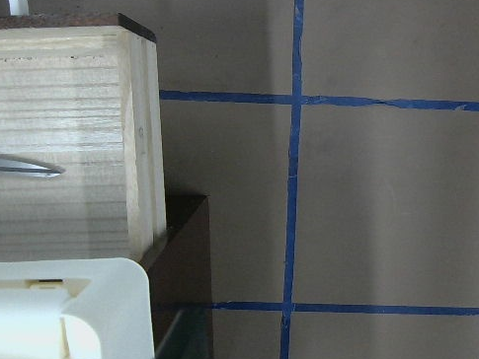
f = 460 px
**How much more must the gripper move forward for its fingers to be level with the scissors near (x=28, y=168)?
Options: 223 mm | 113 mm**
223 mm

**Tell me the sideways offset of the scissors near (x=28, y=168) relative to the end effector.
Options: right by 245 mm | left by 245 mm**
left by 245 mm

